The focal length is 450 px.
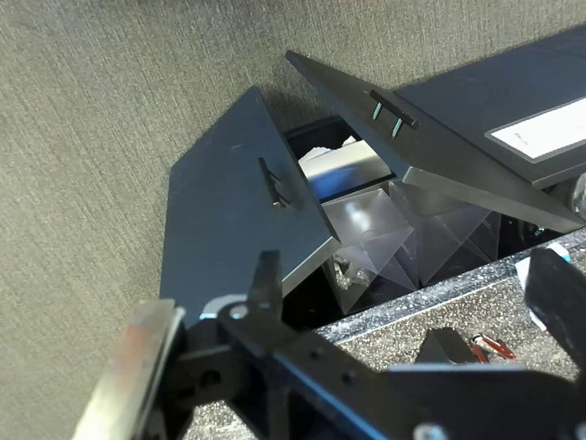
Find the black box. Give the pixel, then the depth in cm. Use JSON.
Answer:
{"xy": [444, 347], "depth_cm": 53.3}

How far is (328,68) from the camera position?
1054mm

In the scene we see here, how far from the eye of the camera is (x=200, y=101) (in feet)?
3.994

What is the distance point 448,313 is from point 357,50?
87.7 centimetres

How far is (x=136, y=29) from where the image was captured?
1108mm

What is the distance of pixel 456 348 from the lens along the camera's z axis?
21.15 inches

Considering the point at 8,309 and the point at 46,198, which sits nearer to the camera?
the point at 46,198

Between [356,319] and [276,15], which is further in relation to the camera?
[276,15]

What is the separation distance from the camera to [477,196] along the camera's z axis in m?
0.523

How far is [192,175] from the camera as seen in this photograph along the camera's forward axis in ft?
3.365

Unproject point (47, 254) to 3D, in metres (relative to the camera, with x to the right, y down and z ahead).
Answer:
(-0.706, 0.101, 1.361)

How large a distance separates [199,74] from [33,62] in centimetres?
37.5

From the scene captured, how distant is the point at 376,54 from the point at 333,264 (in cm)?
69.8

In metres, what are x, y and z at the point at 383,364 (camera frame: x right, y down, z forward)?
(0.116, 0.184, 0.571)

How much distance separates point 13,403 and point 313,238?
5.117 feet

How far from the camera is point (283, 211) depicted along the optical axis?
63.0 centimetres

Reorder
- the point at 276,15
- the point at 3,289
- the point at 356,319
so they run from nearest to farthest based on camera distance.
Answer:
the point at 356,319
the point at 276,15
the point at 3,289

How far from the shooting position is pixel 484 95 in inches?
40.91
